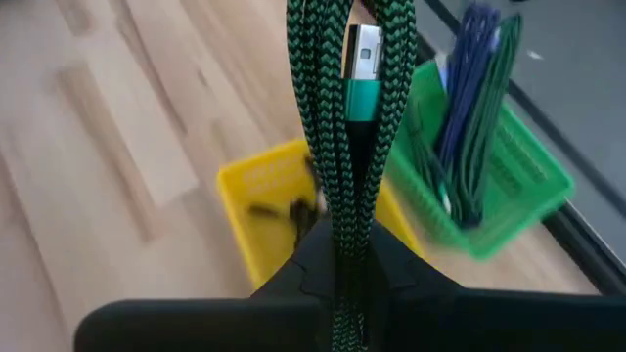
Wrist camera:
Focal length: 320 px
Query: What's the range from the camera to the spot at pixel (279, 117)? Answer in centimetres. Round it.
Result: Around 31 centimetres
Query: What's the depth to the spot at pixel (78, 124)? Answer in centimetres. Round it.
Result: Around 29 centimetres
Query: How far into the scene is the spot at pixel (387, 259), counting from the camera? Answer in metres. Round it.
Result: Around 0.07 metres
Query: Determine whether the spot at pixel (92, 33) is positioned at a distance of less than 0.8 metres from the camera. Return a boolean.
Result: True
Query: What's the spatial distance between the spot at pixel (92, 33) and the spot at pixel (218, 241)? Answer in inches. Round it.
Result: Around 10 inches
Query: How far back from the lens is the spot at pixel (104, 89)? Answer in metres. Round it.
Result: Around 0.30 metres
